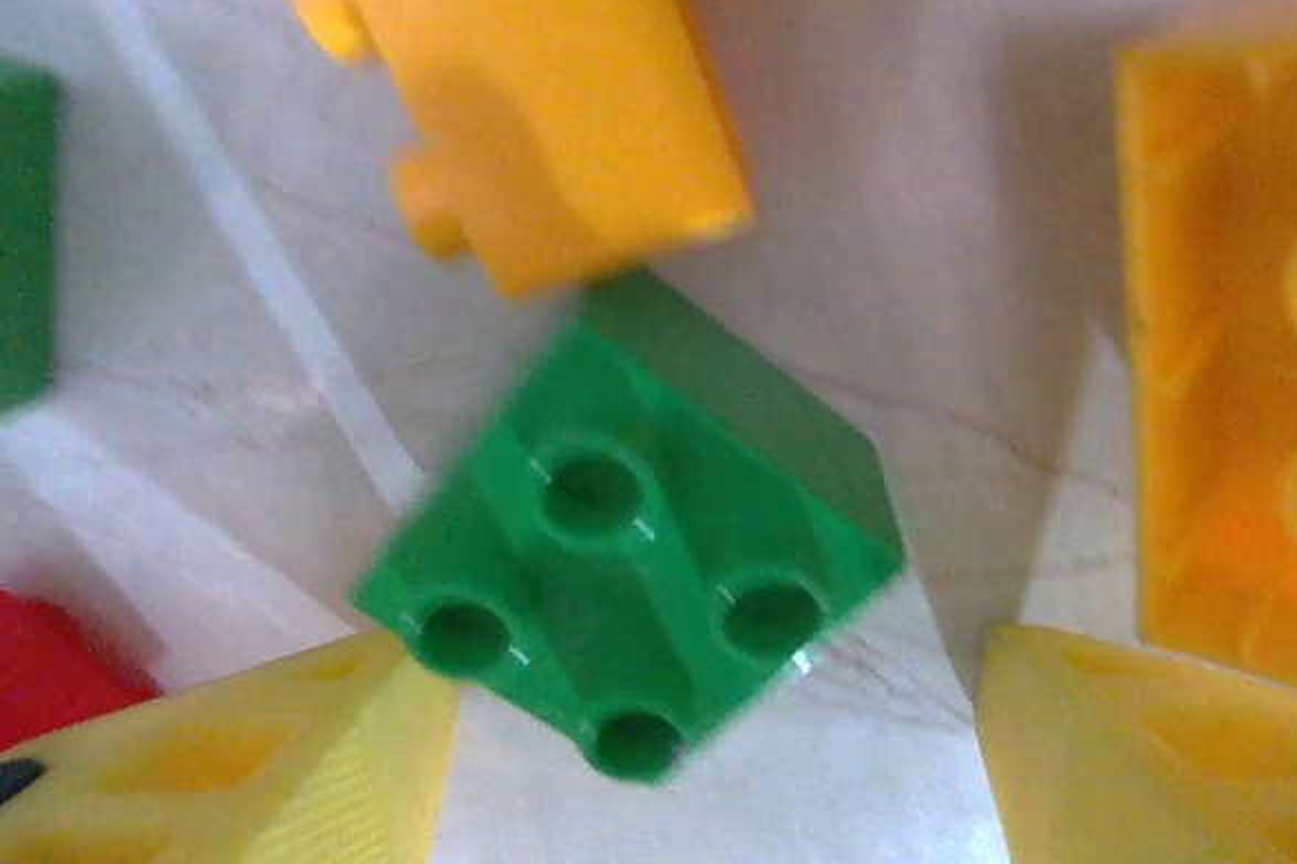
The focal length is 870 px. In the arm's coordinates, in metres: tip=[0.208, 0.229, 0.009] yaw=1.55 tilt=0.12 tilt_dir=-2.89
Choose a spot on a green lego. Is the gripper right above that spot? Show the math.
Green lego: pixel (633, 595)
Spot straight below the gripper: (710, 664)
Offset right in the picture ≈ -0.005 m
Offset up in the picture ≈ 0.023 m
Picture right, in the arm's axes = (cos(yaw), sin(yaw)) = (cos(1.55), sin(1.55)) = (0.021, 1.000)
Picture up, in the arm's axes = (-sin(yaw), cos(yaw)) = (-1.000, 0.021)
Move = offset right × picture right + offset up × picture up = -0.005 × (0.021, 1.000) + 0.023 × (-1.000, 0.021) = (-0.023, -0.005) m
Target = tip + move = (0.208, 0.229) + (-0.023, -0.005) = (0.185, 0.224) m
Distance to move = √((-0.023)² + (-0.005)²) = 0.024 m
Lined up (within 0.02 m)? 0.024 ≥ 0.02, so no
